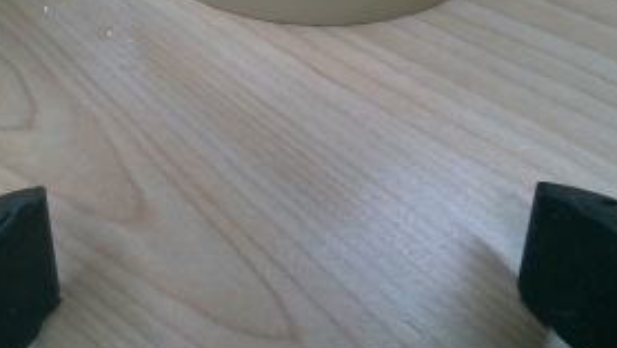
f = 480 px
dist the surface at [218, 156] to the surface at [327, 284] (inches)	1.4
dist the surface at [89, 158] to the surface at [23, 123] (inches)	0.8
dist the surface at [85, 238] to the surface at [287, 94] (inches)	2.2
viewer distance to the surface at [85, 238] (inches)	3.8
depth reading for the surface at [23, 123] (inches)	4.1
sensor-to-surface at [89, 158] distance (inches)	4.1
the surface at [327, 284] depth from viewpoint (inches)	3.9
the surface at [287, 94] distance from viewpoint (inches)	4.6
